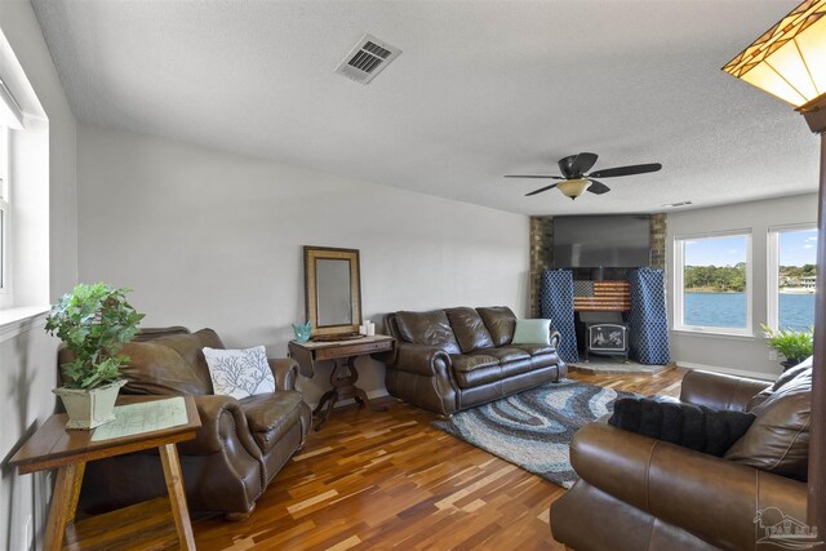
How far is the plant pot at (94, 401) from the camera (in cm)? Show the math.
Endpoints: (52, 391), (127, 381)
True size ≈ 30.0 cm
Apparent size = √((127 − 52)² + (391 − 381)²) = 76 px
Focal length ≈ 360 px
Depth = focal length × true size / apparent size = 360 × 30.0 / 76 = 142.1 cm
